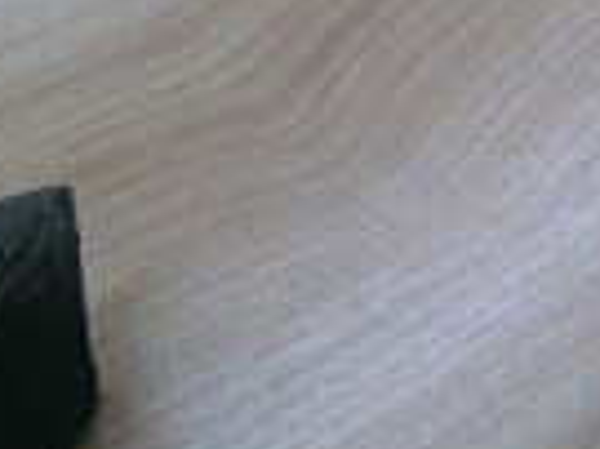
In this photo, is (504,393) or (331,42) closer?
(504,393)

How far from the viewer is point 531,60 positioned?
0.117 metres

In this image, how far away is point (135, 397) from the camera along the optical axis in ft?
0.335

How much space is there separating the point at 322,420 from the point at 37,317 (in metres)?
0.032

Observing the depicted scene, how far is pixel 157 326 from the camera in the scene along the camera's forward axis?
105 millimetres

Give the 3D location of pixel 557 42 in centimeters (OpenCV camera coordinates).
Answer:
(3.2, -2.3, 11.8)

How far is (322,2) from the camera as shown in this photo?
0.124 meters

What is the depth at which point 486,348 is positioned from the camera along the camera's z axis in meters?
0.101

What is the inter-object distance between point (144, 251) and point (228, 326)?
0.014 metres

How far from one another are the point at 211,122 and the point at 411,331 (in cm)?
3.5

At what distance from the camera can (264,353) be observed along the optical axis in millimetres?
103

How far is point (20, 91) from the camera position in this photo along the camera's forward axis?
0.121 metres

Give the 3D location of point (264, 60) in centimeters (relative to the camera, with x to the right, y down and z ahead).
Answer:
(-0.4, -2.0, 12.0)

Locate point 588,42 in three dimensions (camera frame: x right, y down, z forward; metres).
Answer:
(0.036, -0.023, 0.118)

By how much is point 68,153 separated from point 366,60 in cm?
3.7

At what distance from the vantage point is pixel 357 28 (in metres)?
0.121

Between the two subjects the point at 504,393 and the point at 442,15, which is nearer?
the point at 504,393

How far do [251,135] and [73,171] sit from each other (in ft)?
0.069

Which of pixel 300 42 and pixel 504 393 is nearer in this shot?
pixel 504 393

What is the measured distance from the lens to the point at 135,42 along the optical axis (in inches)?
4.85
